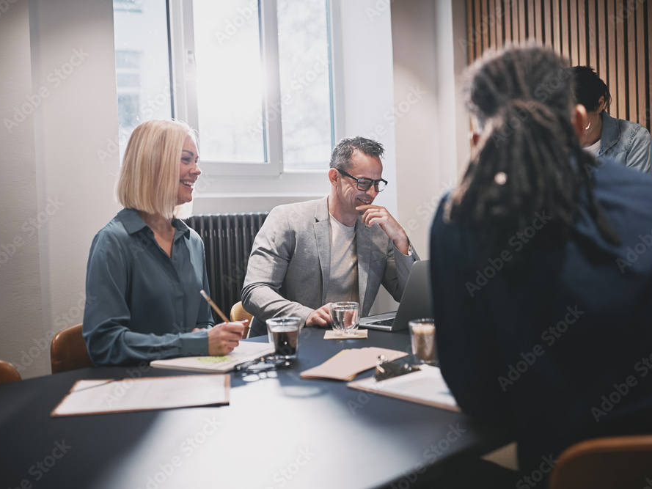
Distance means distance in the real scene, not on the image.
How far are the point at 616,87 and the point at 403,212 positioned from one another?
5.37 ft

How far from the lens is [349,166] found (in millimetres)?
2536

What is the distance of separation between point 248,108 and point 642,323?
11.5 feet

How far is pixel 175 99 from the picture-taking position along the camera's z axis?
11.9ft

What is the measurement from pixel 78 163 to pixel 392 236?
1772 mm

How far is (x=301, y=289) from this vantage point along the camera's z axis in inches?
97.5

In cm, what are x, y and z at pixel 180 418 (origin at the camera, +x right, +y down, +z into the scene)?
(-28, 34, 105)

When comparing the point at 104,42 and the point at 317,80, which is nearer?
the point at 104,42

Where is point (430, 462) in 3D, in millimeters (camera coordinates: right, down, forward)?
(160, 337, 822)

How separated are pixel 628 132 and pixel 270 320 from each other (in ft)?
7.09

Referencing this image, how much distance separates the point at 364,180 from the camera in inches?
98.8

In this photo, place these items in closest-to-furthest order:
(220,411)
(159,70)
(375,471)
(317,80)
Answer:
(375,471)
(220,411)
(159,70)
(317,80)

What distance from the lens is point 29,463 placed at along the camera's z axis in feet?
2.82

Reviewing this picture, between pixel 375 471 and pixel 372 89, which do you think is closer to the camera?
pixel 375 471

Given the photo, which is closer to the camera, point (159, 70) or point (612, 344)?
point (612, 344)

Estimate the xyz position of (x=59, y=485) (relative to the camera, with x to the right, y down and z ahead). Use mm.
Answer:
(-387, 350, 779)

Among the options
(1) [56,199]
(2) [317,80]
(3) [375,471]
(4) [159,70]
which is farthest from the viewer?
(2) [317,80]

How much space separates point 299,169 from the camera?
4.25m

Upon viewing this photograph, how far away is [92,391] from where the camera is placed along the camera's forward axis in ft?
4.01

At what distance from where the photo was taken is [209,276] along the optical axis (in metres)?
3.43

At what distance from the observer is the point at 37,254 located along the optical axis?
107 inches

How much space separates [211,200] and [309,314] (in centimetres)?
187

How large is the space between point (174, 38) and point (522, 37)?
2498 mm
